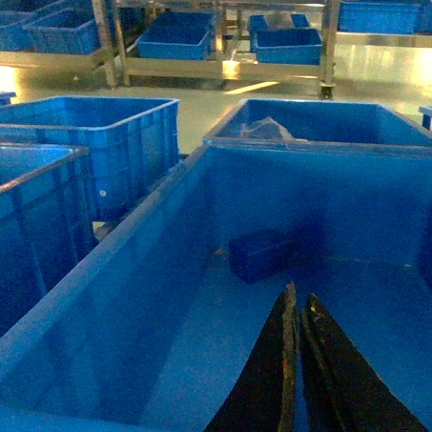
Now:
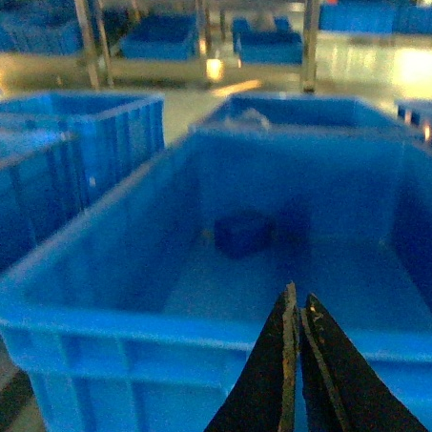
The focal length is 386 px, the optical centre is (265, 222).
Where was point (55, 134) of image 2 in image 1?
[63, 148]
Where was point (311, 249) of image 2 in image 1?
[332, 272]
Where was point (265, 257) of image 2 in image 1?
[283, 281]
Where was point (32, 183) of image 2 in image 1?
[36, 205]
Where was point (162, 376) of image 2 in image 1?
out of view
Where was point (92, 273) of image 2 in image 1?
[91, 330]
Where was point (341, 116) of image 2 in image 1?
[363, 123]
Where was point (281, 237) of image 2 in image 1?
[300, 258]
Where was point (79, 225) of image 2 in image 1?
[75, 277]
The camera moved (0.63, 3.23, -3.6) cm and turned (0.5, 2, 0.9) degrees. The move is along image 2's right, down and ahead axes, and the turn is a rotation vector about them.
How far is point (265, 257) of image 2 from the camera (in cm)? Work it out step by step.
In image 1: (283, 281)
Lens distortion: small
Without the rotation = (283, 281) rotated by (-0.5, -2, -0.9) degrees = (270, 284)
Disparity in y = 284 - 257 = 27 px
Pixels from centre = 284 - 222 = 62 px
Depth = (focal length * move down - pixels from centre * move ahead) / disparity = (386 * 3.23 - 62 * (-3.6)) / 27 = (1246.78 - (-223.2)) / 27 = 1469.98 / 27 = 54.4 cm
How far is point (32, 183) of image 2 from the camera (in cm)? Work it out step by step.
In image 1: (36, 205)
Lens distortion: small
Without the rotation = (36, 205) rotated by (-0.5, -2, -0.9) degrees = (17, 212)
Disparity in y = 212 - 183 = 29 px
Pixels from centre = 212 - 222 = -10 px
Depth = (focal length * move down - pixels from centre * move ahead) / disparity = (386 * 3.23 - (-10) * (-3.6)) / 29 = (1246.78 - 36) / 29 = 1210.78 / 29 = 41.8 cm
